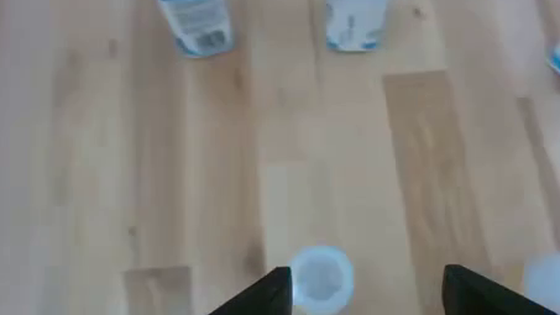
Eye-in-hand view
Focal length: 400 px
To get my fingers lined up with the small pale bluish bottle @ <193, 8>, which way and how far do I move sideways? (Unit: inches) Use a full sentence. In the left-right direction, the small pale bluish bottle @ <193, 8> is displaced from the claw by 3.5 in to the left.
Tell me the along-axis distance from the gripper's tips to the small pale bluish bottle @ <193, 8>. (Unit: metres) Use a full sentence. Along the gripper's pointing direction, the small pale bluish bottle @ <193, 8> lies ahead of the fingertips by 0.161 m.
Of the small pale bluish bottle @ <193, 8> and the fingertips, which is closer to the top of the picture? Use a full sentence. The small pale bluish bottle @ <193, 8> is closer to the top edge than the fingertips.
